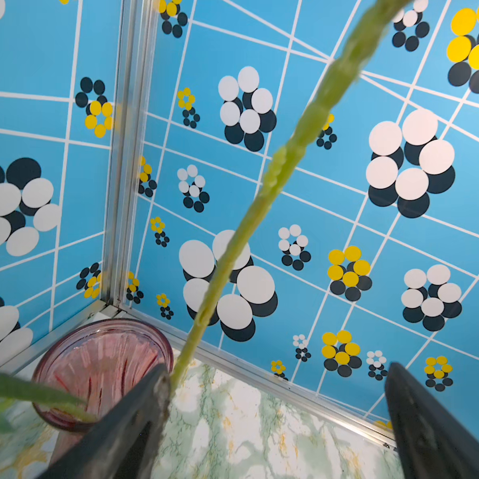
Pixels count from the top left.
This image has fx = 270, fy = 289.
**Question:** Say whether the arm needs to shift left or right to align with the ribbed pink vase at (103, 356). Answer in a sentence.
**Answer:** Horizontally, the ribbed pink vase at (103, 356) is offset from the gripper to the left.

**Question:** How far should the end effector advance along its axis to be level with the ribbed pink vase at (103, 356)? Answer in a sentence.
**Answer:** The remaining forward travel before the fingers are even with the ribbed pink vase at (103, 356) is 10.5 cm.

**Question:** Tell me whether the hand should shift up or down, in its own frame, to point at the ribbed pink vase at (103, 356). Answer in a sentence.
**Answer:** In the gripper's frame, the vertical direction toward the ribbed pink vase at (103, 356) is down.

